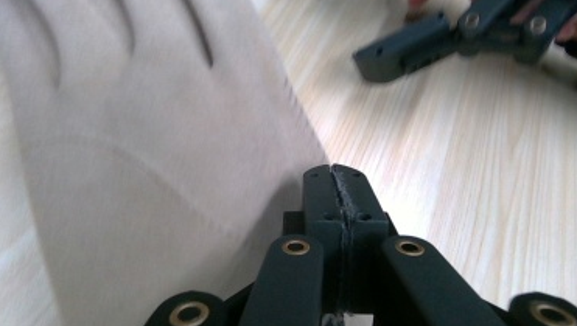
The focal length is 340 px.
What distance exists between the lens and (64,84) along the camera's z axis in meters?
0.102

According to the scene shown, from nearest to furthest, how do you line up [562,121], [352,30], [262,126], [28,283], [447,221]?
[28,283] → [262,126] → [447,221] → [352,30] → [562,121]

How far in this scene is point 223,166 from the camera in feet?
0.361

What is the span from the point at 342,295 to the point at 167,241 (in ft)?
0.160

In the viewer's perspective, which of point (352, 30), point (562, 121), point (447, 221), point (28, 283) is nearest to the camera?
point (28, 283)

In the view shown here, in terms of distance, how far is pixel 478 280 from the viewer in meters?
0.141

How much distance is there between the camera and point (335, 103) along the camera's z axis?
6.37 inches

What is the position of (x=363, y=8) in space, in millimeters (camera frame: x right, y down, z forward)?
(46, -95, 206)

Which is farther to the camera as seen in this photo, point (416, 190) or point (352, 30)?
point (352, 30)

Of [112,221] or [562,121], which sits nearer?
[112,221]

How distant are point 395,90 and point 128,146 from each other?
0.136m

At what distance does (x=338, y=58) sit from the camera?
177 mm

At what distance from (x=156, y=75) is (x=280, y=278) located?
0.091 metres

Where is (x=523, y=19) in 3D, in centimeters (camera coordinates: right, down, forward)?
(9.6, -5.9, 13.4)

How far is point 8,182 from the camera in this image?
0.343ft

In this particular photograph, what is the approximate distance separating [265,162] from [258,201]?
16mm

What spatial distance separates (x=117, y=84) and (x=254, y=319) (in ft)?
0.302

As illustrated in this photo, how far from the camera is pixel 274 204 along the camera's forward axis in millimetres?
112

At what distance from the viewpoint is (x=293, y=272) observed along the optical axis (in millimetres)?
63

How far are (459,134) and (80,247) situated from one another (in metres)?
0.179

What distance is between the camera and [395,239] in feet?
0.238

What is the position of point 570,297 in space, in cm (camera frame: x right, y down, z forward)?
(13.5, 6.4, 15.4)

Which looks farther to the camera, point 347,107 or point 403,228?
point 347,107
